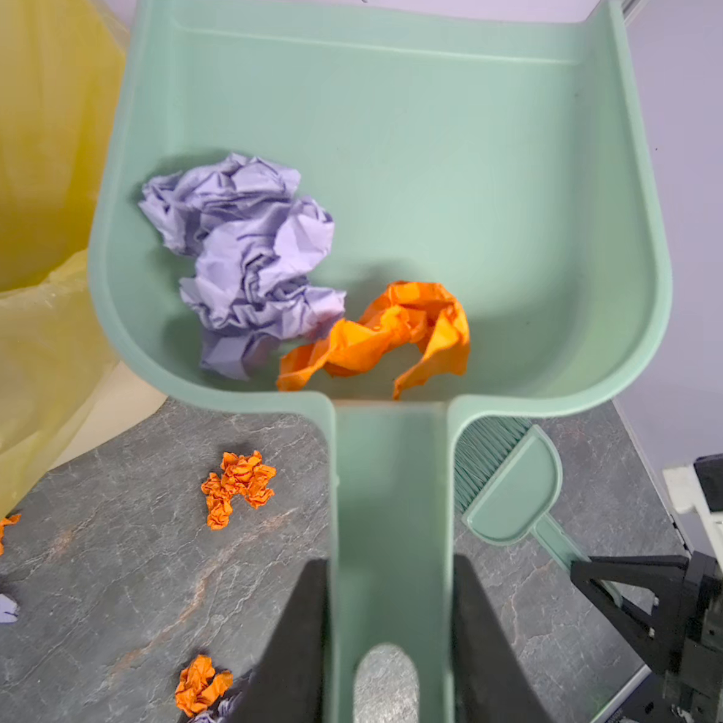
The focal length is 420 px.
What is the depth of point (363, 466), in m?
0.09
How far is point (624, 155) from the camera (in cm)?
12.2
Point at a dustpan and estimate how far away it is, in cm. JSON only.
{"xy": [462, 134], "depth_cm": 13.9}
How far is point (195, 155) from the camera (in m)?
0.13
